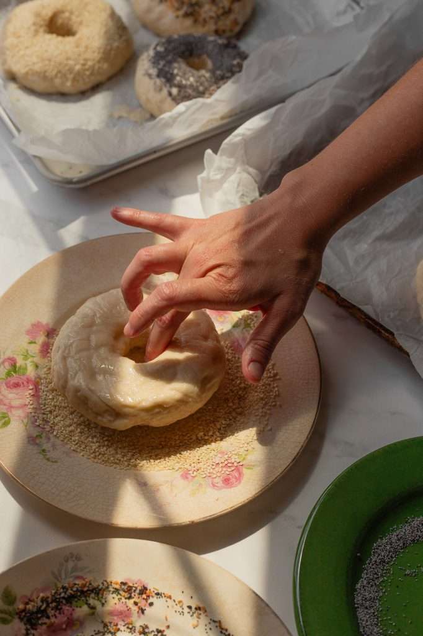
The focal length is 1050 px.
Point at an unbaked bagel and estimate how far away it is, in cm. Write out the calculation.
Location: (131, 378)
Endpoints: (51, 356), (221, 377)
Span in pixels = sqrt((221 - 51)^2 + (377 - 356)^2) = 171 px
True span: about 10.3 cm
Distance = focal length * true span / span in pixels = 1050 * 10.3 / 171 = 63.2 cm
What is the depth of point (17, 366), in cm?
64.9
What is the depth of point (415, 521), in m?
0.607
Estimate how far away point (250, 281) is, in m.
0.593
